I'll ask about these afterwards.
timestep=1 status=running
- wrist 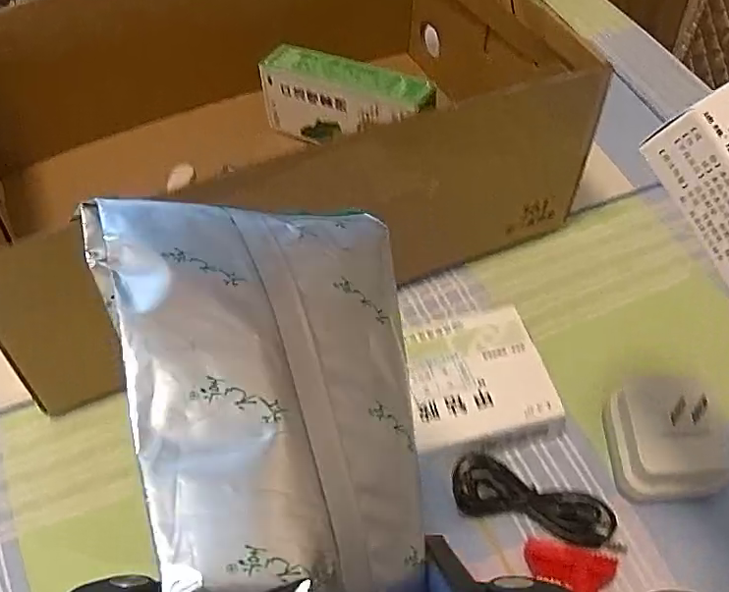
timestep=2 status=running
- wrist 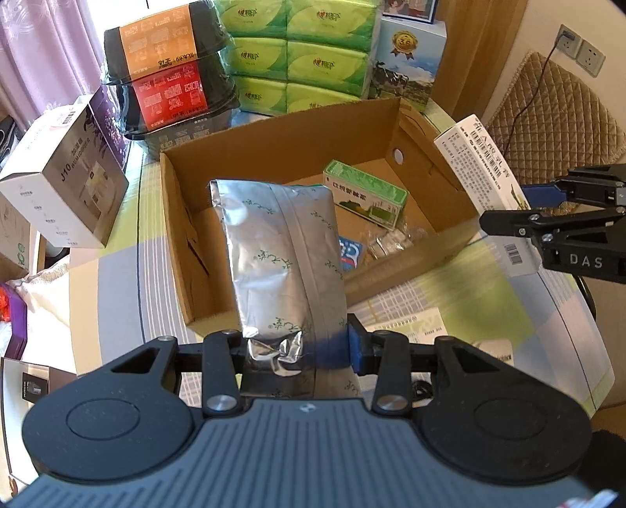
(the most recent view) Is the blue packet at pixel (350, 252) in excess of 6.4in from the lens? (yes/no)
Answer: yes
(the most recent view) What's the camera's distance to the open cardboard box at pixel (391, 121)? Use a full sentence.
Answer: The distance between the lens and the open cardboard box at pixel (391, 121) is 15.7in.
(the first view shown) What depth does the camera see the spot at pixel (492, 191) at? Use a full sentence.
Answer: In camera coordinates, the spot at pixel (492, 191) has a depth of 15.5in.
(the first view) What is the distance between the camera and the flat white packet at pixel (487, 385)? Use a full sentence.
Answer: The distance between the lens and the flat white packet at pixel (487, 385) is 14.3in.
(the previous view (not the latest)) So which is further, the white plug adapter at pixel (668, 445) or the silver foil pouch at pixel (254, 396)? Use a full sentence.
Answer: Of the white plug adapter at pixel (668, 445) and the silver foil pouch at pixel (254, 396), the one with the larger depth is the white plug adapter.
